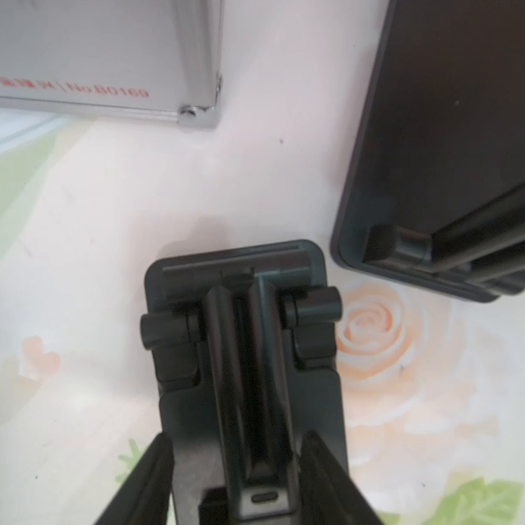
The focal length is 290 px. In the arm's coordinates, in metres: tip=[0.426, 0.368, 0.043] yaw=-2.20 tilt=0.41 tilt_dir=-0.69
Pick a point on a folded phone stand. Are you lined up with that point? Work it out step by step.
Folded phone stand: pixel (246, 386)
Where the gripper would land: (238, 442)
Error right in the image: about 0.003 m
Error up in the image: about 0.018 m
Image right, in the arm's axes = (cos(yaw), sin(yaw)) = (cos(-2.20), sin(-2.20)) = (-0.589, -0.808)
Image up, in the arm's axes = (-sin(yaw), cos(yaw)) = (0.808, -0.589)
Move = error right * image right + error up * image up = 0.003 * (-0.589, -0.808) + 0.018 * (0.808, -0.589) = (0.013, -0.013) m
Target = tip + move = (0.426, 0.368) + (0.013, -0.013) = (0.439, 0.355) m
Length of the move = sqrt(0.013^2 + (-0.013)^2) = 0.018 m
Lined up (within 0.02 m)? 0.018 < 0.02, so yes
